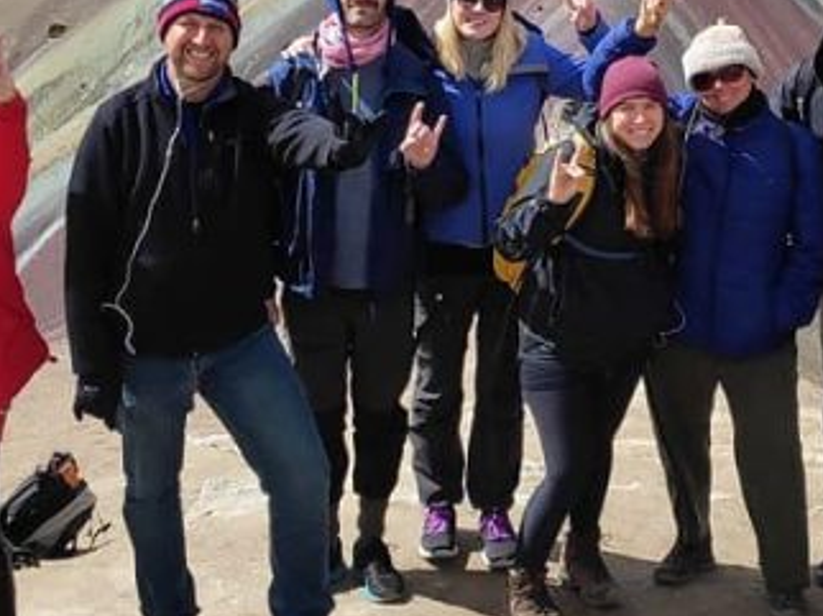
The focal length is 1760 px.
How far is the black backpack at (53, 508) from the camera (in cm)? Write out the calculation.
Opposite edges: (56, 451), (56, 560)
Actual size ≈ 28.9 cm
Size in the image = 560 − 451 = 109 px
Depth = focal length × actual size / size in the image = 1760 × 28.9 / 109 = 466.6 cm
